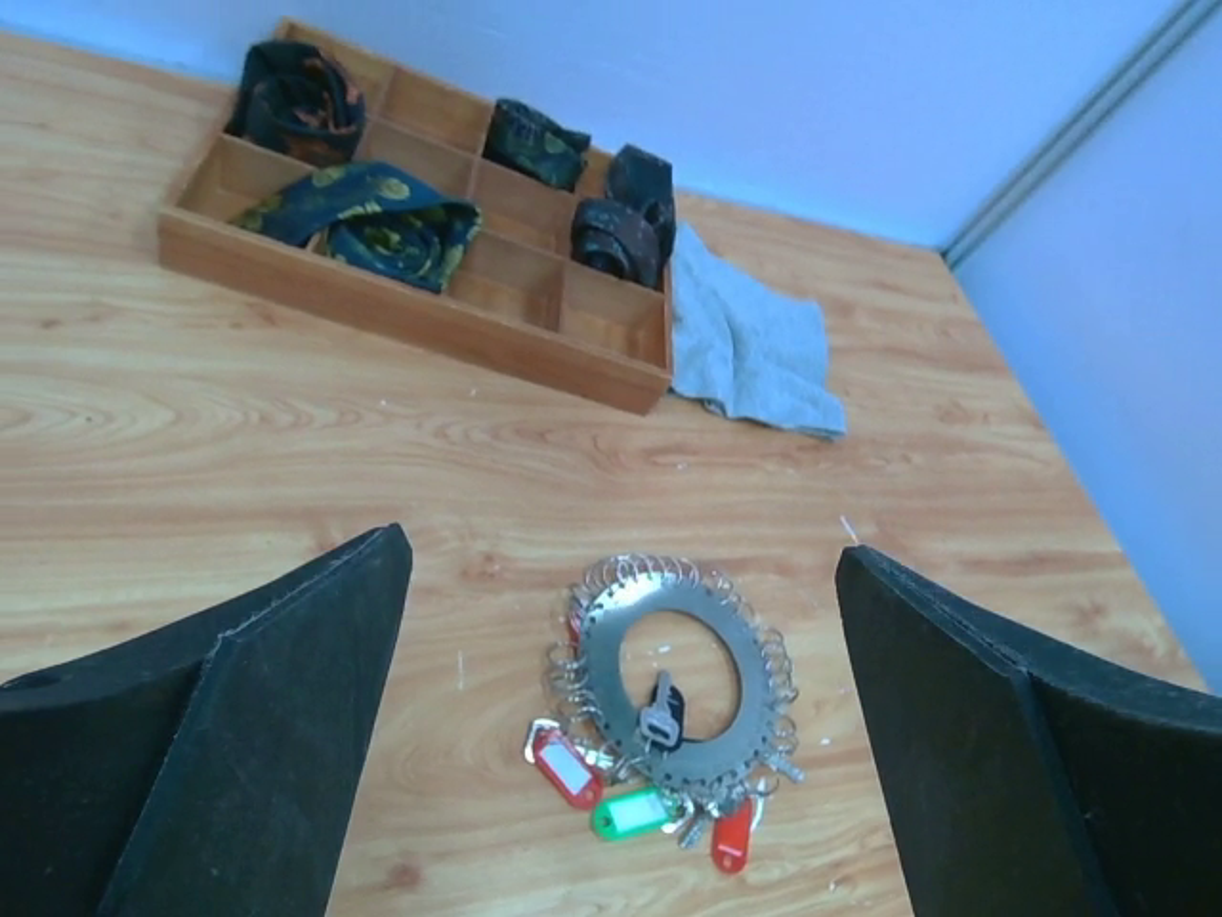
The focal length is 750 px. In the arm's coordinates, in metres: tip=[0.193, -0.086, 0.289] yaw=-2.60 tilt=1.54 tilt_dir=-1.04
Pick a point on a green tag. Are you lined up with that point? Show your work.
Green tag: at (634, 812)
Going straight down, the gripper lands at: (379, 835)
Gap right in the image ~ 0.132 m
Gap up in the image ~ 0.025 m
Image right, in the arm's axes = (cos(yaw), sin(yaw)) = (cos(-2.60), sin(-2.60)) = (-0.857, -0.516)
Image up, in the arm's axes = (-sin(yaw), cos(yaw)) = (0.516, -0.857)
Move = gap right * image right + gap up * image up = 0.132 * (-0.857, -0.516) + 0.025 * (0.516, -0.857) = (-0.100, -0.090) m
New position = tip + move = (0.193, -0.086) + (-0.100, -0.090) = (0.093, -0.176) m
Length of the move = sqrt((-0.100)**2 + (-0.090)**2) = 0.135 m
Lined up (within 0.02 m)? 0.135 >= 0.02, so no
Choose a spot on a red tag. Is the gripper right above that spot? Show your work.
Red tag: at (558, 759)
Going straight down, the gripper lands at: (379, 835)
Gap right in the image ~ 0.087 m
Gap up in the image ~ 0.047 m
Image right, in the arm's axes = (cos(yaw), sin(yaw)) = (cos(-2.60), sin(-2.60)) = (-0.857, -0.516)
Image up, in the arm's axes = (-sin(yaw), cos(yaw)) = (0.516, -0.857)
Move = gap right * image right + gap up * image up = 0.087 * (-0.857, -0.516) + 0.047 * (0.516, -0.857) = (-0.050, -0.085) m
New position = tip + move = (0.193, -0.086) + (-0.050, -0.085) = (0.143, -0.171) m
Length of the move = sqrt((-0.050)**2 + (-0.085)**2) = 0.099 m
Lined up (within 0.02 m)? 0.099 >= 0.02, so no
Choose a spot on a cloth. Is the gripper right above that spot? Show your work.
Cloth: at (384, 224)
Going straight down, the gripper lands at: (379, 835)
Gap right in the image ~ -0.086 m
Gap up in the image ~ 0.362 m
Image right, in the arm's axes = (cos(yaw), sin(yaw)) = (cos(-2.60), sin(-2.60)) = (-0.857, -0.516)
Image up, in the arm's axes = (-sin(yaw), cos(yaw)) = (0.516, -0.857)
Move = gap right * image right + gap up * image up = -0.086 * (-0.857, -0.516) + 0.362 * (0.516, -0.857) = (0.260, -0.266) m
New position = tip + move = (0.193, -0.086) + (0.260, -0.266) = (0.453, -0.352) m
Length of the move = sqrt(0.260**2 + (-0.266)**2) = 0.372 m
Lined up (within 0.02 m)? 0.372 >= 0.02, so no
